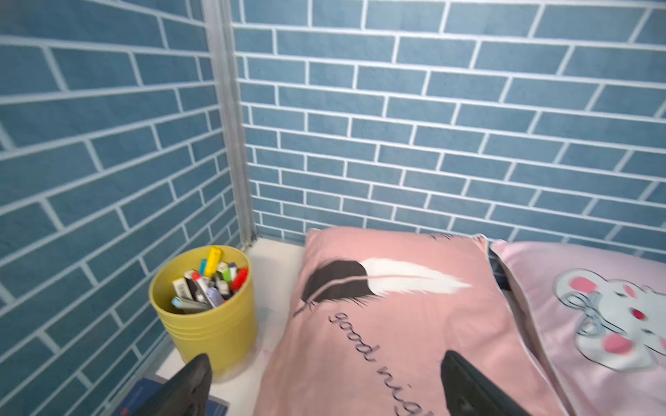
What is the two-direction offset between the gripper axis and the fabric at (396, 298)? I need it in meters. 0.098 m right / 0.168 m down.
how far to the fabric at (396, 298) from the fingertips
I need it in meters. 0.270 m.
